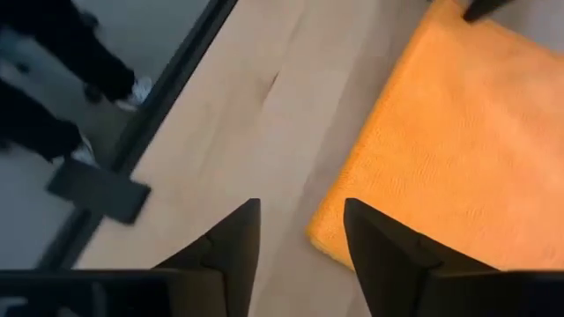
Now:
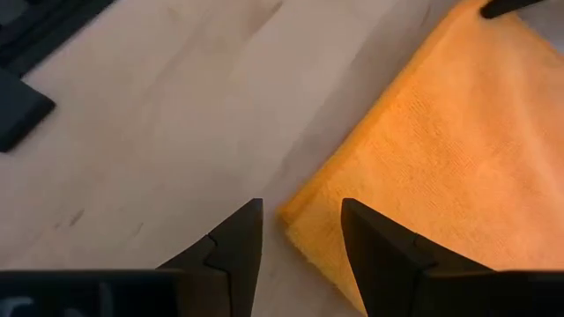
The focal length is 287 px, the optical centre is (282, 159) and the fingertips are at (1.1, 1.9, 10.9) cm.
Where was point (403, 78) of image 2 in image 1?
[379, 106]
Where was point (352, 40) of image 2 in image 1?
[335, 87]
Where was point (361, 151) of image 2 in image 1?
[356, 171]
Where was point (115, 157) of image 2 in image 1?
[194, 212]
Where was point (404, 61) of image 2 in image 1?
[379, 90]
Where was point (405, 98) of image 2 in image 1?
[384, 120]
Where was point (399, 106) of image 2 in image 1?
[380, 128]
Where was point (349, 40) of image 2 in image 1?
[333, 87]
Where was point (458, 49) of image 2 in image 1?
[427, 63]
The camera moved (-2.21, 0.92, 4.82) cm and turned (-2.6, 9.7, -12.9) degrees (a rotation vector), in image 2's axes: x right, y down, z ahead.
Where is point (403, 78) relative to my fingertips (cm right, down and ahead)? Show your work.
Match in image 1: (379, 106)
Lens distortion: small
With the camera's turn undone = (379, 106) rotated by (2.6, -9.7, 12.9) degrees = (339, 112)
Parallax in x = 339 − 403 = -64 px
Pixels from centre = 339 − 282 = 57 px
Depth = (focal length × move right − pixels from centre × move ahead) ÷ parallax = (287 × (-2.21) − 57 × 4.82) ÷ (-64) = (-634.27 − 274.74) ÷ (-64) = -909.01 ÷ (-64) = 14.2 cm
Right of the camera = (x − centre x) × depth ÷ focal length = (403 − 282) × 14.2 ÷ 287 = 6.0 cm
Down from the camera = (y − centre y) × depth ÷ focal length = (78 − 159) × 14.2 ÷ 287 = -4.0 cm
Offset = (right, down, depth) − fingertips = (6.0, -4.0, 14.2) − (1.1, 1.9, 10.9) = (4.9, -5.9, 3.3) cm
If I closed now, would that point be between the fingertips? no
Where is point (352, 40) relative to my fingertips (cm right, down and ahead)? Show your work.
Match in image 1: (335, 87)
Lens distortion: small
With the camera's turn undone = (335, 87) rotated by (2.6, -9.7, 12.9) degrees = (302, 83)
Parallax in x = 302 − 352 = -50 px
Pixels from centre = 302 − 282 = 20 px
Depth = (focal length × move right − pixels from centre × move ahead) ÷ parallax = (287 × (-2.21) − 20 × 4.82) ÷ (-50) = (-634.27 − 96.4) ÷ (-50) = -730.67 ÷ (-50) = 14.6 cm
Right of the camera = (x − centre x) × depth ÷ focal length = (352 − 282) × 14.6 ÷ 287 = 3.6 cm
Down from the camera = (y − centre y) × depth ÷ focal length = (40 − 159) × 14.6 ÷ 287 = -6.1 cm
Offset = (right, down, depth) − fingertips = (3.6, -6.1, 14.6) − (1.1, 1.9, 10.9) = (2.5, -8.0, 3.7) cm
If I closed now, would that point be between the fingertips? no
